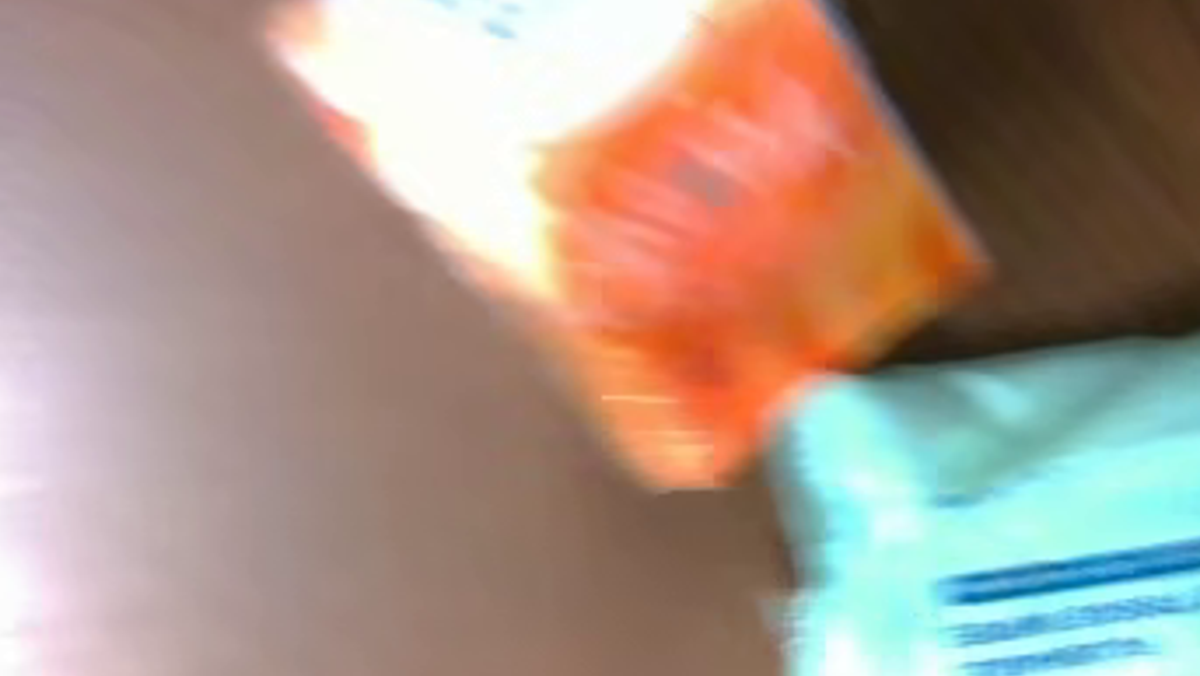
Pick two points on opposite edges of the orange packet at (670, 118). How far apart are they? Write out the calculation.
True size ≈ 5.3 cm
Edges: (464, 269), (820, 9)
Size in pixels = sqrt((820 - 464)^2 + (269 - 9)^2) = 441 px
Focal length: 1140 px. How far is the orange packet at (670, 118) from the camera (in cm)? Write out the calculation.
Depth = focal length * true size / size in pixels = 1140 * 5.3 / 441 = 13.7 cm
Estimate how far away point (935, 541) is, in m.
0.174
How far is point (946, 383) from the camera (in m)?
0.182
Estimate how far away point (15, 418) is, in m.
0.153
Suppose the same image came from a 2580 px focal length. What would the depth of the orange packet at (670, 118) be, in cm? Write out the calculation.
Depth = focal length * true size / size in pixels = 2580 * 5.3 / 441 = 31.0 cm
